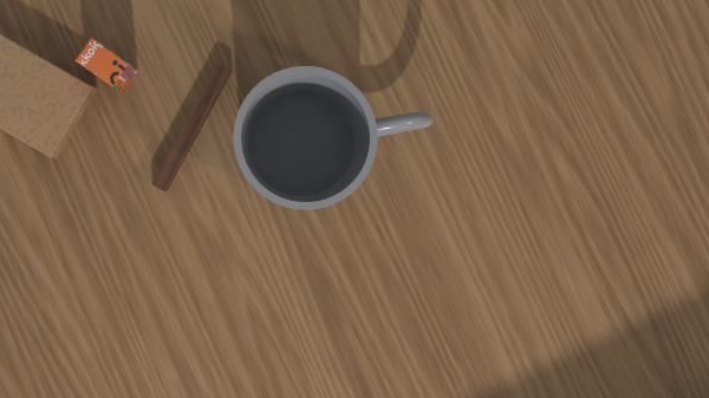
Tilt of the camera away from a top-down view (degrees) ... 5 deg
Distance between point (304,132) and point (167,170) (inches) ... 4 in
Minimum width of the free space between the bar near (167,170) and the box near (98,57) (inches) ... 2 in
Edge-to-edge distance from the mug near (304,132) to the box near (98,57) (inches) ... 3 in
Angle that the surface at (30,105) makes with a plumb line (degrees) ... 90 deg
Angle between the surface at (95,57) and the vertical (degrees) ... 90 deg
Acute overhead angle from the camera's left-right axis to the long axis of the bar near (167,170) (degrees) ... 62 deg
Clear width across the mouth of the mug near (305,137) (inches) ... 3 in
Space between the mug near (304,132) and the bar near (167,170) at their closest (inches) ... 1 in
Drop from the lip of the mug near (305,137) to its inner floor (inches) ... 4 in
